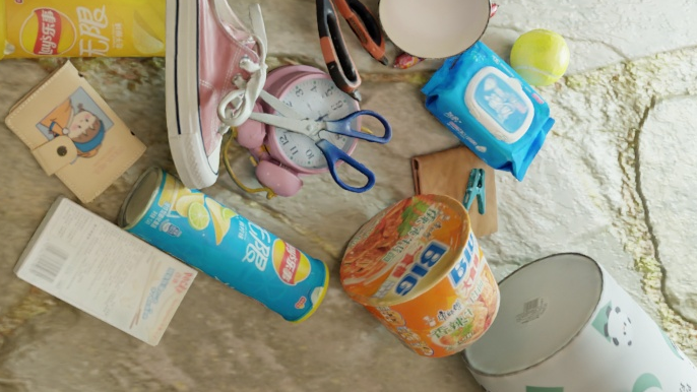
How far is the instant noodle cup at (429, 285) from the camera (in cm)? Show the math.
Edges: (371, 218), (485, 333)
True span ≈ 17.0 cm
Span in the image = √((485 − 371)² + (333 − 218)²) = 162 px
Focal length ≈ 930 px
Distance from the camera = focal length × true span ÷ span in the image = 930 × 17.0 ÷ 162 = 97.6 cm
